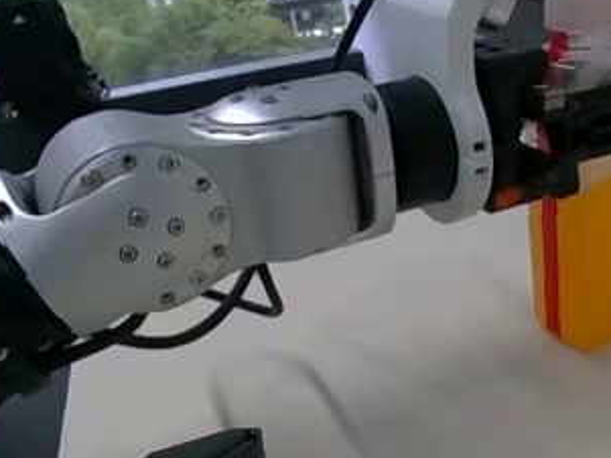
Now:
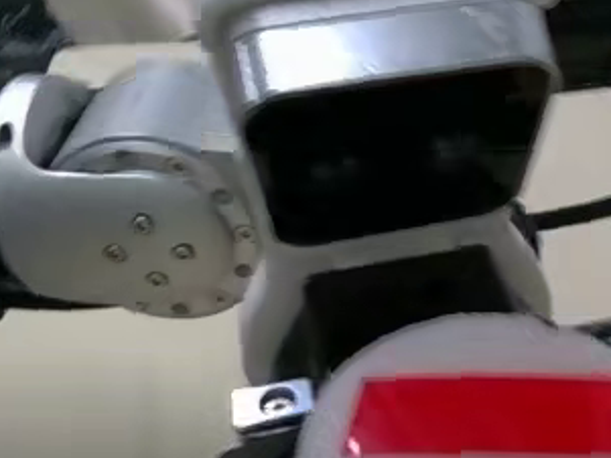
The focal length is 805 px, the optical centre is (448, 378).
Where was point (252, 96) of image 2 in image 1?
moved
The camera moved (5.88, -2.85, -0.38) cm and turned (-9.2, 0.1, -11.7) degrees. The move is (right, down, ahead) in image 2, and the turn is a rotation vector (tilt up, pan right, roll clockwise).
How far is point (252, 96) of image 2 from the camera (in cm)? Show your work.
Same point in image 1: it moved, so can't triangulate
Depth by eye ≈ 9.1 cm
